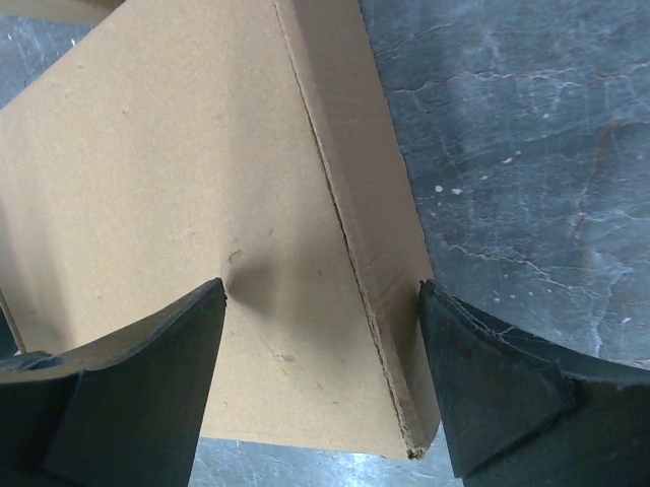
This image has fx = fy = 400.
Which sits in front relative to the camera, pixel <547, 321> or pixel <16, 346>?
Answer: Weighing pixel <547, 321> against pixel <16, 346> for camera distance, the nearer is pixel <547, 321>.
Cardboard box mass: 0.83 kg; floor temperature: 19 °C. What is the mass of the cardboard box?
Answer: 0.83 kg
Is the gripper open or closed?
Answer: The gripper is open.
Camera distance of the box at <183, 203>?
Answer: Along the camera's viewing axis, the box at <183, 203> is 149 mm out.
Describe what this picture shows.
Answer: A brown cardboard box lies on a worn blue-grey floor, with two dark gripper fingers reaching in from the bottom of the view.
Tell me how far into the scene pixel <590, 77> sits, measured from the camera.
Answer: Seen from the camera, pixel <590, 77> lies at a depth of 133 mm.
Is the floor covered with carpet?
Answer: No, the floor is a hard, cracked surface.
